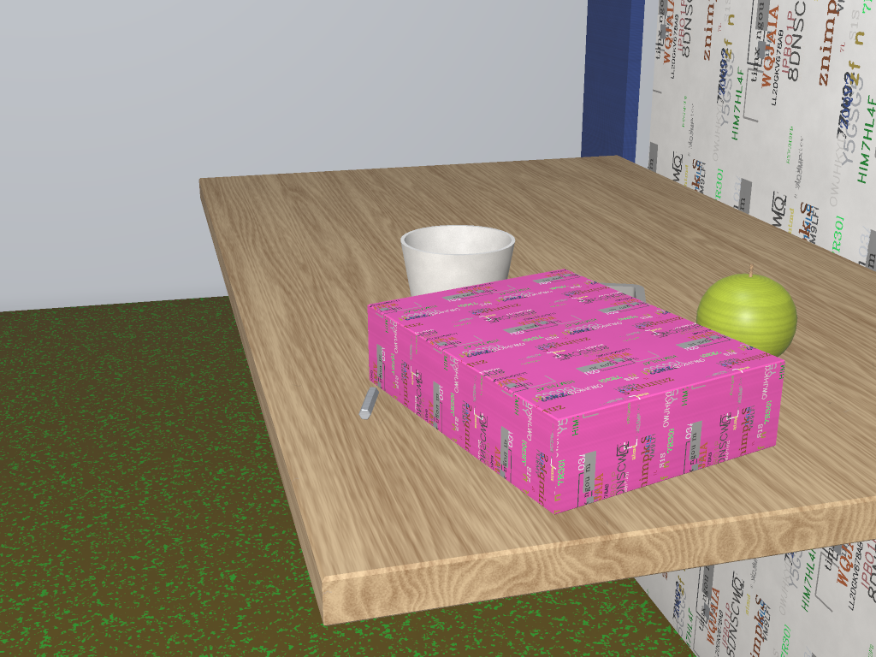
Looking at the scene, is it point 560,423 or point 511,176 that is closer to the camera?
point 560,423

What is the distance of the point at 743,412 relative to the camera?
0.676 meters

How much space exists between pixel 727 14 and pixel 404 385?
0.866 m

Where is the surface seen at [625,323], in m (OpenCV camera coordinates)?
(0.128, -0.003, 0.745)

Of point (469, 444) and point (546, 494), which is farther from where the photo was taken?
point (469, 444)

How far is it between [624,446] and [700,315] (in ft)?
0.746

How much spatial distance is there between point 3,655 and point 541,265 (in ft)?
3.577

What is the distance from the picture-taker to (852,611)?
124.6 cm

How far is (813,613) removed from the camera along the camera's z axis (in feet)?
4.345

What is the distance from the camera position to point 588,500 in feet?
2.065

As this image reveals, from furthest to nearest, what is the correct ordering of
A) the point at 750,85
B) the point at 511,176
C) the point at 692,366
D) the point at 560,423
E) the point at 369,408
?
the point at 511,176 > the point at 750,85 > the point at 369,408 > the point at 692,366 > the point at 560,423

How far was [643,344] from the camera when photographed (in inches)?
27.86

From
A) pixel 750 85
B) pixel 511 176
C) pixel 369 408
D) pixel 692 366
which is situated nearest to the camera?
pixel 692 366

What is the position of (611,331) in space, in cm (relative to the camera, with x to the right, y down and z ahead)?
(11.6, 0.2, 73.0)

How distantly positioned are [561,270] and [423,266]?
0.360 feet

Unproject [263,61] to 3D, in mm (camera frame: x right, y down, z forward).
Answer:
(-491, -750, 3067)

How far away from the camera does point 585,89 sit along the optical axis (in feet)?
9.092

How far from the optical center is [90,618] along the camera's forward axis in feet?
5.677

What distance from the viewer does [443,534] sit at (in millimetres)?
600

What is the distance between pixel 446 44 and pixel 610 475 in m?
2.693

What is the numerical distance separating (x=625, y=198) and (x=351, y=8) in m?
1.927

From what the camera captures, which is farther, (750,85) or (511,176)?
(511,176)

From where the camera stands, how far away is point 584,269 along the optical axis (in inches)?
42.10
